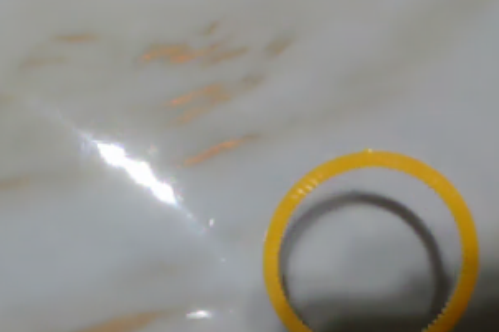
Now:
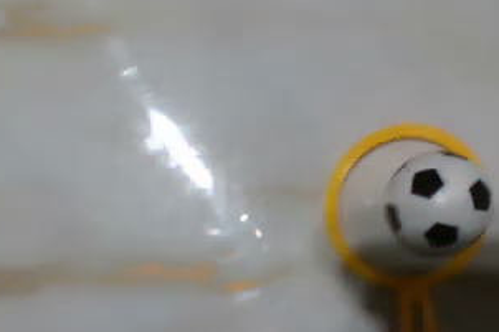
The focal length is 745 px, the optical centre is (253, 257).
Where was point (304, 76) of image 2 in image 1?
out of view
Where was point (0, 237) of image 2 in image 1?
out of view
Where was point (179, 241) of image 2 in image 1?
out of view
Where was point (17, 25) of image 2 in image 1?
out of view
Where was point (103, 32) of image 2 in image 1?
out of view
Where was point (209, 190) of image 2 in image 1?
out of view
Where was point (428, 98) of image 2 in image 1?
out of view
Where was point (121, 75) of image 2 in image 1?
out of view
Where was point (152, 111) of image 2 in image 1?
out of view
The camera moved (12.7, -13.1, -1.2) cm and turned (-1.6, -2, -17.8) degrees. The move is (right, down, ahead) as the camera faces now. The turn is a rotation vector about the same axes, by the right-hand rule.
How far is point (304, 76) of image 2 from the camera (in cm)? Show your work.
Match in image 1: out of view, so can't triangulate
Depth ≈ 26.9 cm
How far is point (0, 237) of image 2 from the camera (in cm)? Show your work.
Match in image 1: out of view, so can't triangulate
Depth ≈ 27.4 cm
